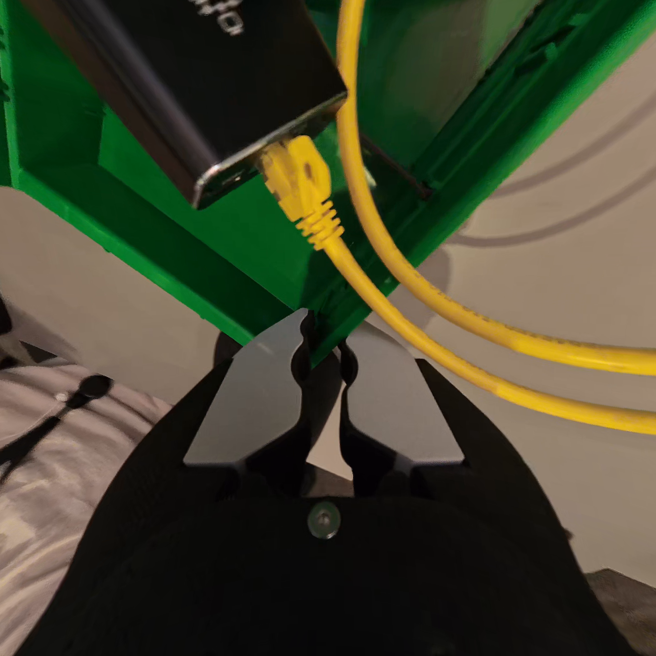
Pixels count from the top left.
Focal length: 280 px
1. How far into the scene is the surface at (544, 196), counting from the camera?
0.149 m.
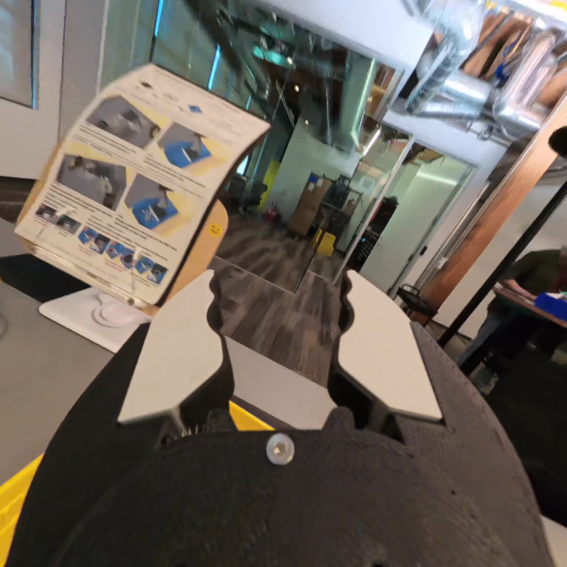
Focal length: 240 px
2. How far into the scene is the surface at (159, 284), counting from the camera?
0.410 m.
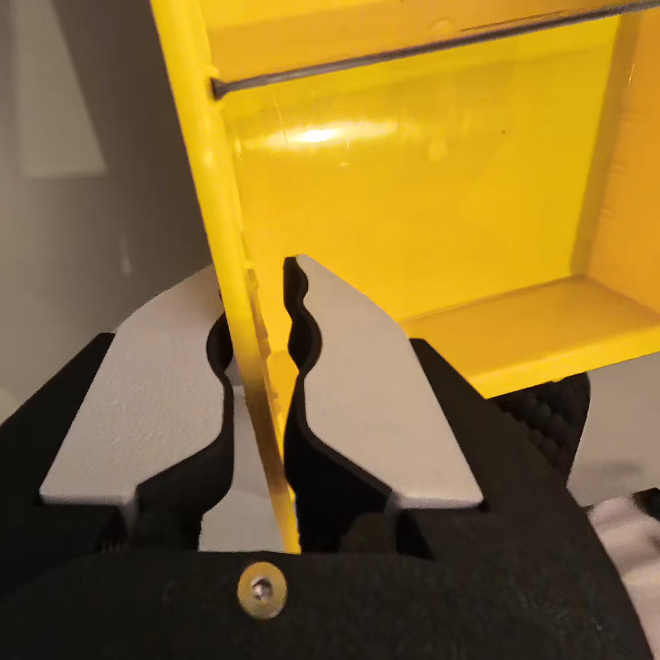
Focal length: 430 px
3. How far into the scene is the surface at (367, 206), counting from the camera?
0.190 m.
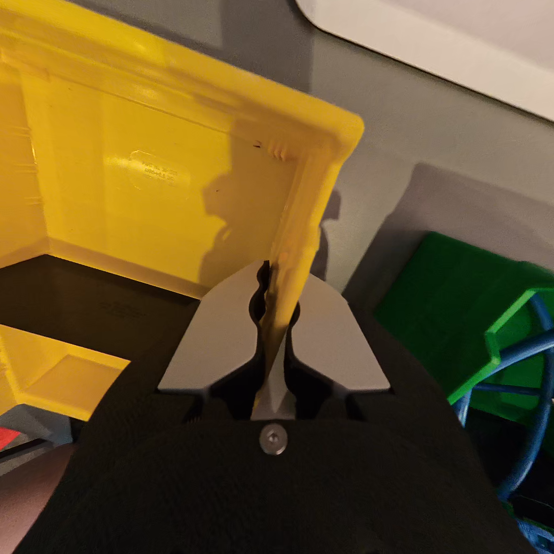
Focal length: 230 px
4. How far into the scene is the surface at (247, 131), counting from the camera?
0.137 m.
